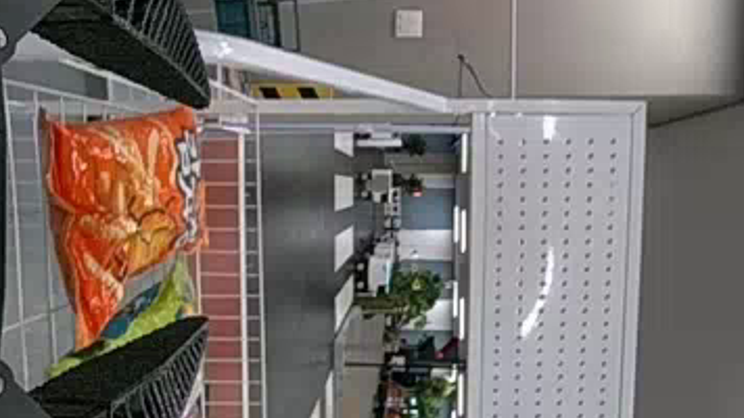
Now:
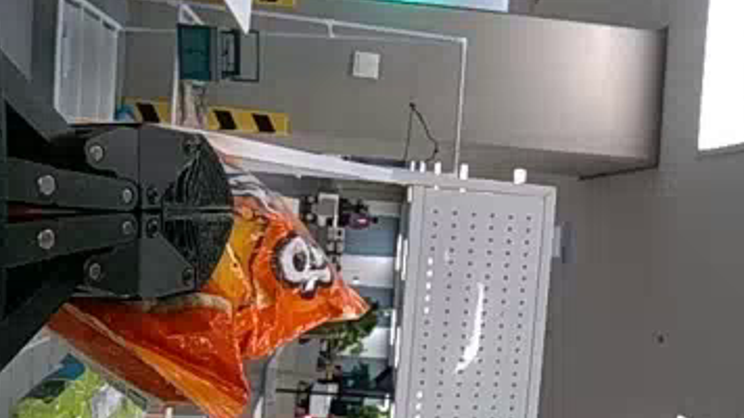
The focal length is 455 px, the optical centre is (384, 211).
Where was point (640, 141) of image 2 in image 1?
[724, 74]
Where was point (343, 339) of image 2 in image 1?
[407, 313]
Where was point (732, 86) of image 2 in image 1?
out of view
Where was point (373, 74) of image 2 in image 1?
[416, 32]
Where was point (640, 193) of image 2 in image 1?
[724, 134]
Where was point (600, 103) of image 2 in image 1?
[673, 36]
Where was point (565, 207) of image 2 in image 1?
hidden
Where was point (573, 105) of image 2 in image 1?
[641, 42]
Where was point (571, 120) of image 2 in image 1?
[639, 59]
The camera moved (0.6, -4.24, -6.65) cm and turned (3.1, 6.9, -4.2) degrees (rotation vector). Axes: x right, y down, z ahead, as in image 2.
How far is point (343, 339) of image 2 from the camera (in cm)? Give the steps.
In image 1: (407, 313)
Lens distortion: small
With the camera's turn undone = (407, 313) rotated by (-3.1, -6.9, 4.2) degrees = (344, 339)
Disparity in x = 344 - 343 = 1 px, too small to triangulate
Depth by eye: about 898.6 cm
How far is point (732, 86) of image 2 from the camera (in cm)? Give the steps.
In image 1: out of view, so can't triangulate
Depth by eye: about 186.2 cm
